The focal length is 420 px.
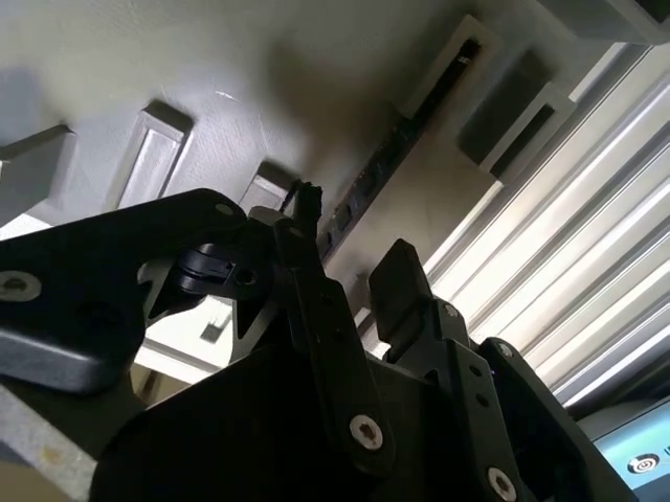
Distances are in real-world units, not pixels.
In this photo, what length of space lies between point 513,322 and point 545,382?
2.29 inches

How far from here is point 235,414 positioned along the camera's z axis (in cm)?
6.6

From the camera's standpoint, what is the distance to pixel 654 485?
0.254 meters

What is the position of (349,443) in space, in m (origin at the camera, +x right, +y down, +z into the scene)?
(0.002, 0.028, 0.059)

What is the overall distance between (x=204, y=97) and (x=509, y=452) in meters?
0.147

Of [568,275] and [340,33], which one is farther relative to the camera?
[568,275]

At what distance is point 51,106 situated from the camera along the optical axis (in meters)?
0.154

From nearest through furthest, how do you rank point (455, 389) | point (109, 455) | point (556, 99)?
1. point (109, 455)
2. point (455, 389)
3. point (556, 99)

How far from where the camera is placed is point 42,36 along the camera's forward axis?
0.469ft

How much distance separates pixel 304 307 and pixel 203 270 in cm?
3.1

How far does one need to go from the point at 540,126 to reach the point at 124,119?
0.154m

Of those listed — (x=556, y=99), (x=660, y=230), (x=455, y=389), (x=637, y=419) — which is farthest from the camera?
(x=637, y=419)

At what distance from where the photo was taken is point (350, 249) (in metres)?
0.191

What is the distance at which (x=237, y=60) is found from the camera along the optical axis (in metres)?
0.149

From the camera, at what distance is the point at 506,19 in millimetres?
146

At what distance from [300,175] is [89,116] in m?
0.083

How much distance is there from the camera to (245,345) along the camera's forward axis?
0.319 feet

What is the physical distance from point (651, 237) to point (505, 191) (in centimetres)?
8.4

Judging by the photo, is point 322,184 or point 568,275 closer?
point 322,184

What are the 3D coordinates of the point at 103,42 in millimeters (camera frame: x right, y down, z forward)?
(-81, -73, 144)

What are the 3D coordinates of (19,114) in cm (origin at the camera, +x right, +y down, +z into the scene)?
(-11.9, -5.2, 15.6)

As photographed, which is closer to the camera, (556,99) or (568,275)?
(556,99)

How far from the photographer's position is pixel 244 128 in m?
0.161
